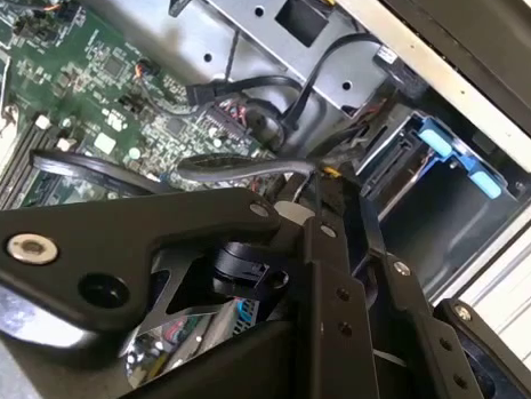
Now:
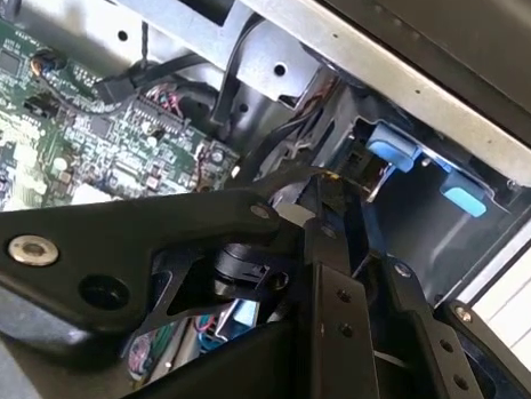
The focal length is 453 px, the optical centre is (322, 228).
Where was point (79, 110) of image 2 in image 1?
[161, 110]
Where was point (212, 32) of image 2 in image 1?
[301, 51]
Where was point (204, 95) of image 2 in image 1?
[268, 110]
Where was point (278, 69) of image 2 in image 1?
[345, 85]
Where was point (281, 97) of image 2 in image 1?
[343, 107]
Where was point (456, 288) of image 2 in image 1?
[472, 259]
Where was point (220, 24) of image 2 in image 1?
[308, 46]
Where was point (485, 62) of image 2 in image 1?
[510, 76]
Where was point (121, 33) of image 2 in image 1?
[207, 55]
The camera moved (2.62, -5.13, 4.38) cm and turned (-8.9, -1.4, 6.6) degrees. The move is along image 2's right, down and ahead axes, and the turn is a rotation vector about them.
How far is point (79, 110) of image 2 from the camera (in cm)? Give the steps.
Match in image 1: (161, 110)
Lens distortion: small
Corrected for the turn = (161, 110) rotated by (8.9, 1.4, -6.6) degrees = (148, 53)
Shift in x = 148 - 79 = 69 px
Pixels from centre = 148 - 322 = -174 px
Depth = (focal length * move right - pixels from centre * move ahead) / shift = (453 * 2.62 - (-174) * 4.38) / 69 = (1186.86 - (-762.12)) / 69 = 1948.98 / 69 = 28.2 cm
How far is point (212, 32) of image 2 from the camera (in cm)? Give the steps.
Match in image 1: (301, 51)
Lens distortion: small
Corrected for the turn = (301, 51) rotated by (8.9, 1.4, -6.6) degrees = (285, -32)
Shift in x = 285 - 212 = 73 px
Pixels from centre = 285 - 322 = -37 px
Depth = (focal length * move right - pixels from centre * move ahead) / shift = (453 * 2.62 - (-37) * 4.38) / 73 = (1186.86 - (-162.06)) / 73 = 1348.92 / 73 = 18.5 cm
